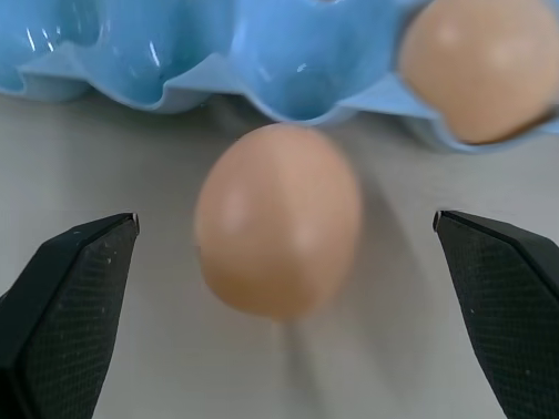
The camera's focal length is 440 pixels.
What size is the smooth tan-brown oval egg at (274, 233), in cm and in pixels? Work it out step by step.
Physical span ~ 4.3 cm
Opposite edges: (256, 314), (299, 127)
Span in pixels = sqrt((299 - 256)**2 + (314 - 127)**2) = 192 px
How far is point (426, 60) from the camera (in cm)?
10.8
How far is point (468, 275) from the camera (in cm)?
8.8
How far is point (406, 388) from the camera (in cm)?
10.0
